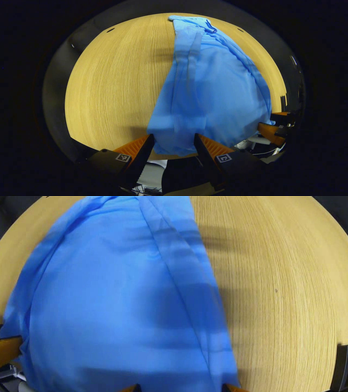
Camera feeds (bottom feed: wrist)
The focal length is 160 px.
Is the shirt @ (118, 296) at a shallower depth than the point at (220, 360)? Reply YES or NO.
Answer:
NO
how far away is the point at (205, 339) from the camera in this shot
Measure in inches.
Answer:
5.0 in
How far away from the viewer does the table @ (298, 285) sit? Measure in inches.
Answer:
5.7 in
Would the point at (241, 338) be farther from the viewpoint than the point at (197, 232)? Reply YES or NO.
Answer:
NO
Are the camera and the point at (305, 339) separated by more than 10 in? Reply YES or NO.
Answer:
NO
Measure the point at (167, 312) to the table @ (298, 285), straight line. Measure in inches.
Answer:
6.1 in
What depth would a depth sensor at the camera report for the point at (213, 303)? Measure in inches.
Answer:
5.4 in
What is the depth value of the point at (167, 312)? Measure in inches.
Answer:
5.5 in
